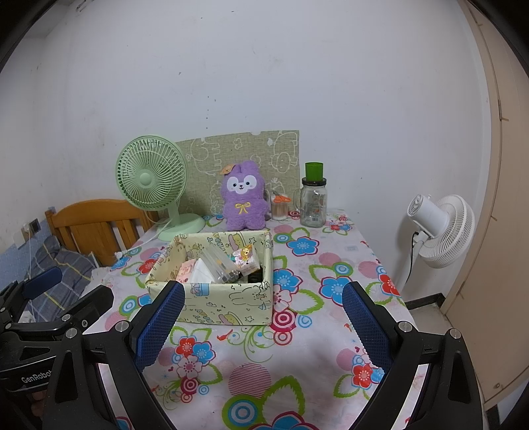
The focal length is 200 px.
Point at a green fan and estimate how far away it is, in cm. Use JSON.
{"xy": [151, 169], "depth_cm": 44.6}
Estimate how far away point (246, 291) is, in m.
0.261
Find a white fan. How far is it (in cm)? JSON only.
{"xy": [436, 251], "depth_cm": 50.7}
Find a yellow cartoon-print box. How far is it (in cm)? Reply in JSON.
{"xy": [210, 303], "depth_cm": 27.5}
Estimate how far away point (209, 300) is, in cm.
27.1
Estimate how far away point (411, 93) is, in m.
0.487
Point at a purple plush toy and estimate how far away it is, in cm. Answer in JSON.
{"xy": [243, 185], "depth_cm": 59.8}
